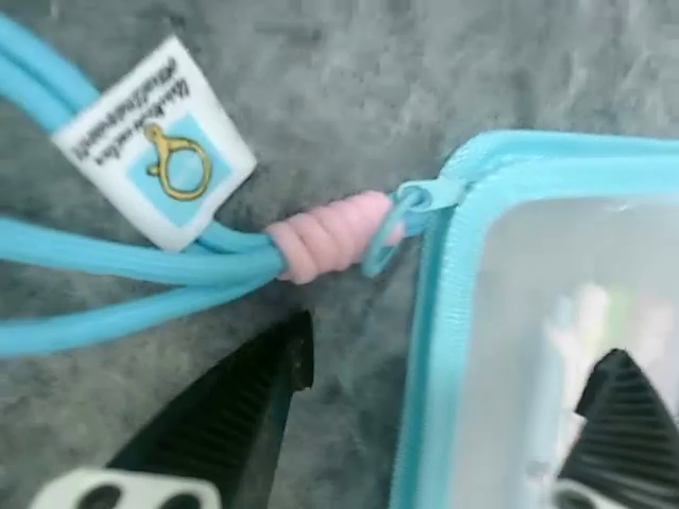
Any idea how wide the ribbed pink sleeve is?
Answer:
0.7 in
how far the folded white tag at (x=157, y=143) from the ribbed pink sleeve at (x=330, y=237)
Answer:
1.6 in
